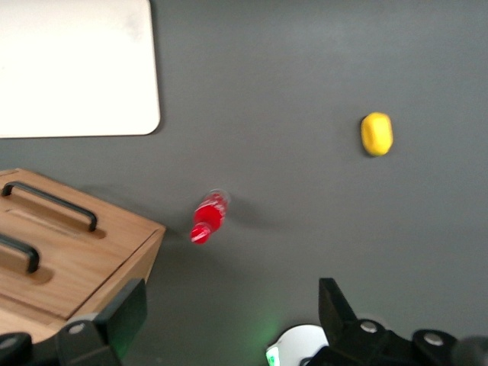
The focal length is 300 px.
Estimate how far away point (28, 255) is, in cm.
36.2
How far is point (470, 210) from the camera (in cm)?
61.6
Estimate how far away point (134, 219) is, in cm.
61.6
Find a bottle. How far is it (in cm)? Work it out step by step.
Position in the image: (209, 216)
Edge pixels: (196, 210), (222, 223)
Size in pixels = sqrt((222 - 196)^2 + (223 - 210)^2) = 29 px
Real size: about 5.1 cm
Depth = focal length * real size / size in pixels = 300 * 5.1 / 29 = 52.8 cm
